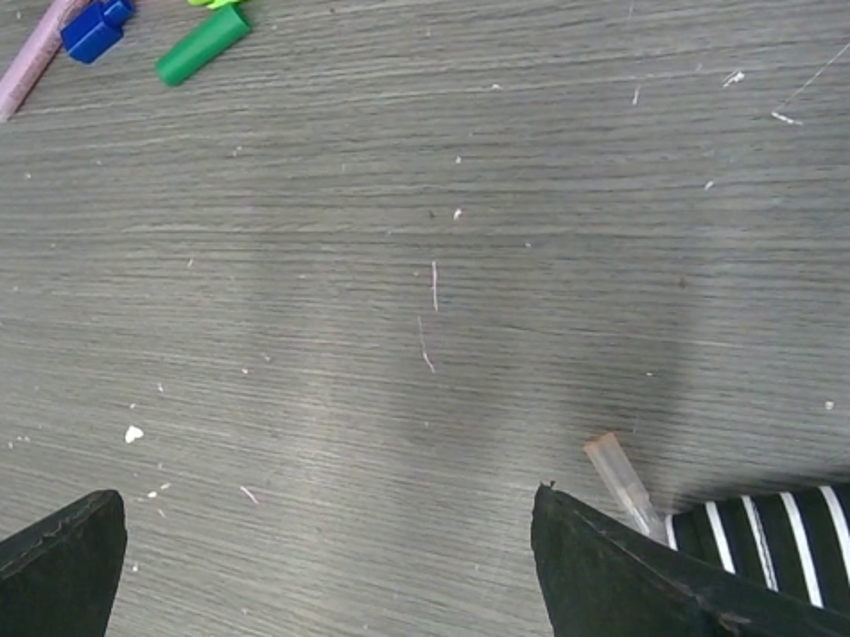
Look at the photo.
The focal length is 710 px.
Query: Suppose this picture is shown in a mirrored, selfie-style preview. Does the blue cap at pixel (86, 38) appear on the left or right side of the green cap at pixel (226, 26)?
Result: right
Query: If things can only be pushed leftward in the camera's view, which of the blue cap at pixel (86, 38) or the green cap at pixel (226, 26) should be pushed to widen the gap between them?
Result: the blue cap
